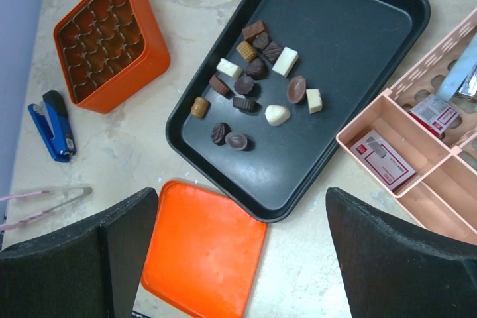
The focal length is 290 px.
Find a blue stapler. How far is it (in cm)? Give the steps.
Pixel: (50, 116)
Opposite edges: (41, 135), (68, 122)
Apparent span = sqrt((68 - 41)^2 + (135 - 122)^2) = 30 px
Actual span: about 5.5 cm
Distance = focal length * actual span / apparent span = 290 * 5.5 / 30 = 53.2 cm
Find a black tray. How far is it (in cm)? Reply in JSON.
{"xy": [352, 36], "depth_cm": 38.2}
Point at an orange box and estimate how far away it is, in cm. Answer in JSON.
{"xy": [112, 51], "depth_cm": 49.7}
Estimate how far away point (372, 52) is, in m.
0.370
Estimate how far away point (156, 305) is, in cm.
46.6
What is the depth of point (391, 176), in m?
0.334
